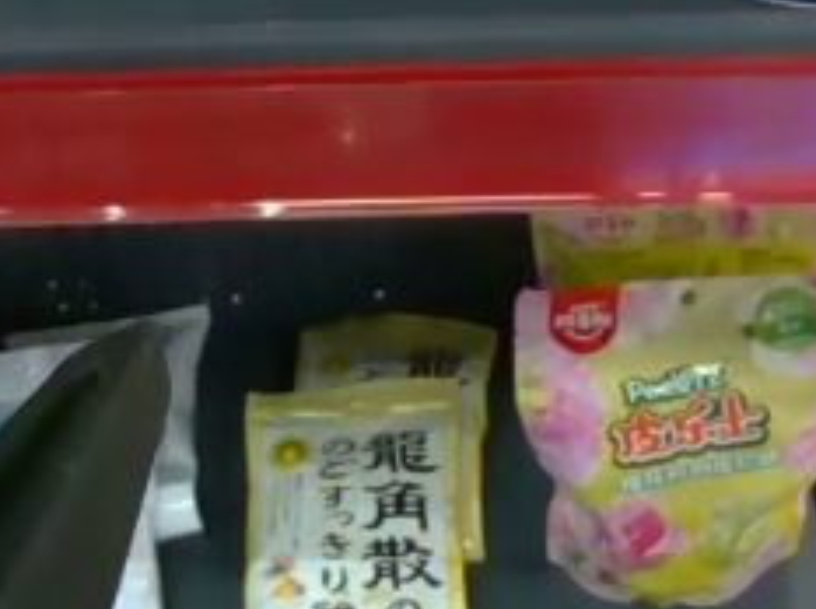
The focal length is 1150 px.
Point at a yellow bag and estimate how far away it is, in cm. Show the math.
Pixel: (351, 449)
Edge pixels: (251, 533), (454, 525)
Apparent span = sqrt((454 - 251)^2 + (533 - 525)^2) = 203 px
True span ≈ 12.2 cm
Distance from the camera = focal length * true span / apparent span = 1150 * 12.2 / 203 = 69.1 cm
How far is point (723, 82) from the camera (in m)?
0.303
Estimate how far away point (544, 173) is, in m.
0.310
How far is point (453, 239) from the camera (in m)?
0.791
